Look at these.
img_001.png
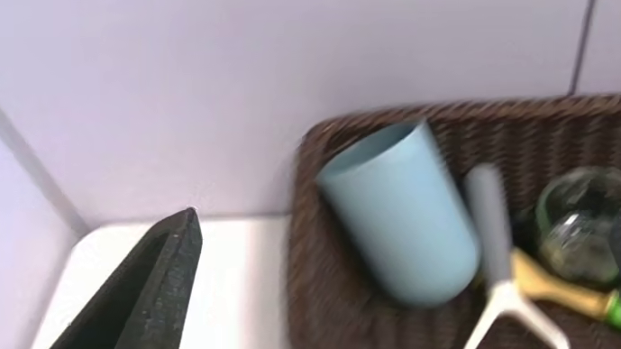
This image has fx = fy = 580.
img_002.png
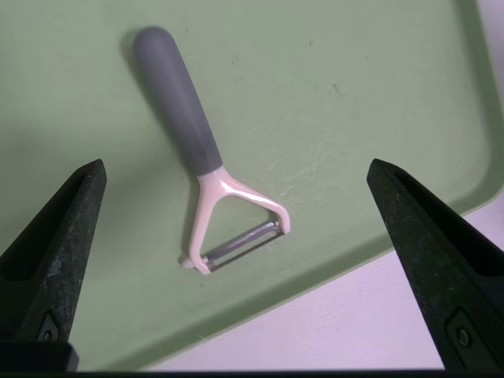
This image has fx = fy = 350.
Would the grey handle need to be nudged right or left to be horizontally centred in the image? Right.
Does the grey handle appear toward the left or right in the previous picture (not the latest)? Right.
